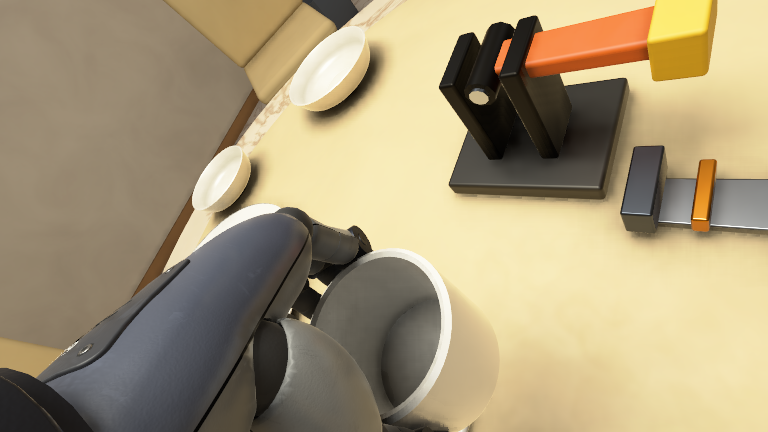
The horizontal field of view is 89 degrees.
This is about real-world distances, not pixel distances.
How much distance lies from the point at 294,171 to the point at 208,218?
0.872 feet

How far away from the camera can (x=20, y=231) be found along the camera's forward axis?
6.962 feet

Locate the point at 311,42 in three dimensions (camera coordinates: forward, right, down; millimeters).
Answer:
(1652, -304, -727)

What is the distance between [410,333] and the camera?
7.91 inches

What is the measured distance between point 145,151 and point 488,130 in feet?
8.958

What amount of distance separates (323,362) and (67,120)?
2.838 meters

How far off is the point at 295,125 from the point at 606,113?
1.766ft

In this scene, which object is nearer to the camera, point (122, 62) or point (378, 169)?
point (378, 169)

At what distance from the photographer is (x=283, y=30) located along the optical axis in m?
1.899

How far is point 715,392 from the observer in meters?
0.241

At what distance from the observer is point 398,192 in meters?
0.489

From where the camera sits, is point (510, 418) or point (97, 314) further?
point (97, 314)

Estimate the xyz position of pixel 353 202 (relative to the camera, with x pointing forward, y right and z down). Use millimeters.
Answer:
(531, -41, -18)

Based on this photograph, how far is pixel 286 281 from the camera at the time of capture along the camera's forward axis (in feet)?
0.361

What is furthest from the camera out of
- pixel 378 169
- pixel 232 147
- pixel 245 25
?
pixel 245 25

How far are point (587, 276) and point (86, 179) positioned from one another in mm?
2780

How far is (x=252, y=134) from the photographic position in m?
0.875

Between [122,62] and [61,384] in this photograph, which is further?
[122,62]

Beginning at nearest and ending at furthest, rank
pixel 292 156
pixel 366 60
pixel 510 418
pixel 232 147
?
1. pixel 510 418
2. pixel 366 60
3. pixel 292 156
4. pixel 232 147

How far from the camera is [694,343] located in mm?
257

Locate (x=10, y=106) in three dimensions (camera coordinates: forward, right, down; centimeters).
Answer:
(205.7, -194.9, -57.2)

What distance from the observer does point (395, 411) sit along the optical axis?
13.1 centimetres

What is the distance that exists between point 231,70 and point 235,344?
3218 millimetres
